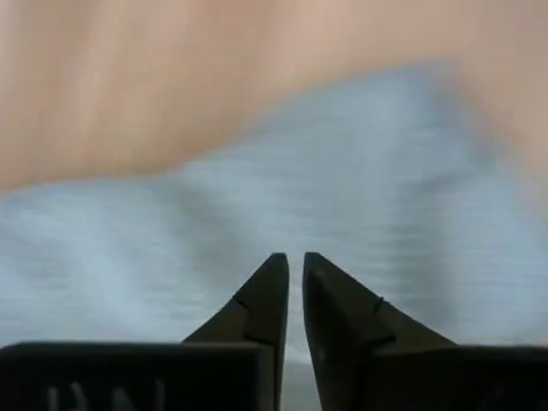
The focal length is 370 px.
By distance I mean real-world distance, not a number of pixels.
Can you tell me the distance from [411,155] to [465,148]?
2.6 cm

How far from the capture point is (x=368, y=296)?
0.251 ft

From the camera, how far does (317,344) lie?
0.278 ft

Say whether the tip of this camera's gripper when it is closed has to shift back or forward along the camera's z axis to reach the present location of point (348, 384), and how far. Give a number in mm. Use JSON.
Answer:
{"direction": "back", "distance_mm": 44}

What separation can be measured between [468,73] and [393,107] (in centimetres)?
3.9

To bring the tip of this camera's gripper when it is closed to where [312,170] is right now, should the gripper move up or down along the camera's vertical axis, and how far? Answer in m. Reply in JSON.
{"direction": "up", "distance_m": 0.038}

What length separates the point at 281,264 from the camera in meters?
0.10

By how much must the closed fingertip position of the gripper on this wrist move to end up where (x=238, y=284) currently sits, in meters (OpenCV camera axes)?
(-0.025, 0.022, 0.085)

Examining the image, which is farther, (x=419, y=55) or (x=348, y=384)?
(x=419, y=55)

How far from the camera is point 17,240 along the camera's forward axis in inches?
7.76

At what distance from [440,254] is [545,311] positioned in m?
0.06

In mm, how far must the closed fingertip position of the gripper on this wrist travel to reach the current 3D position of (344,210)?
86

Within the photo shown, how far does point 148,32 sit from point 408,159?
144 millimetres

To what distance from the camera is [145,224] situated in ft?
0.64

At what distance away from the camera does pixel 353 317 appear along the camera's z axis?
0.221 ft

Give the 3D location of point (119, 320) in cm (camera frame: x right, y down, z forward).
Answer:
(-8.6, 6.3, 20.0)

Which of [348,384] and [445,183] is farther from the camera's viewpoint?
[445,183]

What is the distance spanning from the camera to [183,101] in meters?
0.19

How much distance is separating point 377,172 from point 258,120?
6.5 cm

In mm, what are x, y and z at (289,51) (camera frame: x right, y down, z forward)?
(7, -76, 182)

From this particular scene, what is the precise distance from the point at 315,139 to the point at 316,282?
0.374 feet

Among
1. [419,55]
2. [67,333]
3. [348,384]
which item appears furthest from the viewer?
[67,333]

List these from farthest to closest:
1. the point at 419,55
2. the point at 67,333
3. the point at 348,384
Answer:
the point at 67,333 → the point at 419,55 → the point at 348,384

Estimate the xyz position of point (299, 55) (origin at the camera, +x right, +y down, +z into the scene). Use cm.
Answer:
(1.2, -7.4, 18.2)

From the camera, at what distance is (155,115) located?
188 mm

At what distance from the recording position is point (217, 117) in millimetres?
187
